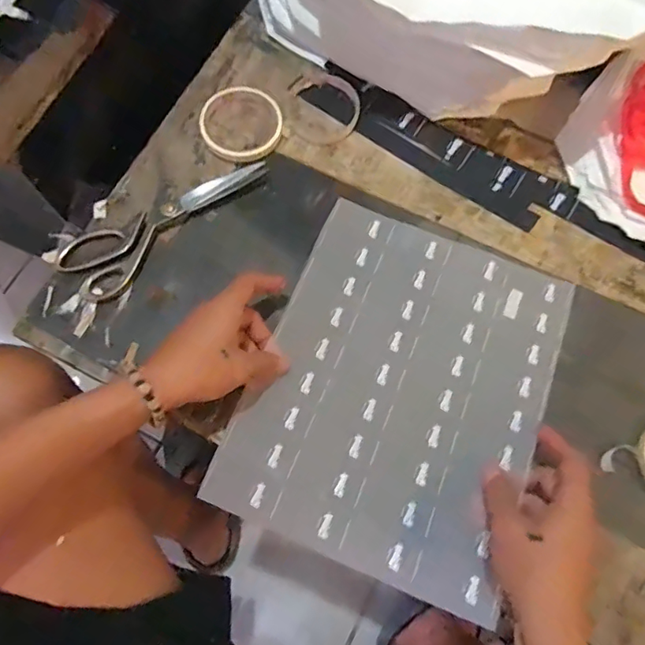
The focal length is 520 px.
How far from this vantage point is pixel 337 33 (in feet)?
1.904

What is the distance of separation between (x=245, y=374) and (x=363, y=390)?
0.121 m

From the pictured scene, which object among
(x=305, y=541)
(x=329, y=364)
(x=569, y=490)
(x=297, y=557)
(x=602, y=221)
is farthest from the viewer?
(x=297, y=557)

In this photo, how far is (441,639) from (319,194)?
22.31 inches

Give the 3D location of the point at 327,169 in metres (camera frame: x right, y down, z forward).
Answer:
(0.005, -0.167, 0.566)

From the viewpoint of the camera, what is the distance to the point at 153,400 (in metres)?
0.365

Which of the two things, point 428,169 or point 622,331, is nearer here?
point 622,331

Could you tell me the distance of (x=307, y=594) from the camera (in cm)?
77.7

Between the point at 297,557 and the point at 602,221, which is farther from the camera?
the point at 297,557

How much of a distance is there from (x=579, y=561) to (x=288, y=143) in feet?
1.544

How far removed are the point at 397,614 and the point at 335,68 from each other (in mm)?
745

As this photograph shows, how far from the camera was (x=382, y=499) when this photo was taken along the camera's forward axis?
442mm

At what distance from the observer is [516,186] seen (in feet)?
1.844

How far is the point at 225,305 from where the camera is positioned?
16.40 inches

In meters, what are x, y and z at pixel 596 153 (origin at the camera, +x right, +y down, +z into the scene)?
(0.289, -0.178, 0.554)

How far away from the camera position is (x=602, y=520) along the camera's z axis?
44.4 centimetres

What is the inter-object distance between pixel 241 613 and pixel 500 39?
31.37 inches

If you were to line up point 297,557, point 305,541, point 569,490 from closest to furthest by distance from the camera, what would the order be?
point 569,490 < point 305,541 < point 297,557

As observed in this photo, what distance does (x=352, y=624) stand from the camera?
760mm

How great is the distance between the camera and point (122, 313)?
502mm

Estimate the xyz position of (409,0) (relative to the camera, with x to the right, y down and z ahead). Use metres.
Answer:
(0.078, -0.290, 0.471)

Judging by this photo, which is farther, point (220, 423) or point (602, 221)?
point (602, 221)

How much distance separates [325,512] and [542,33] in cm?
45.9
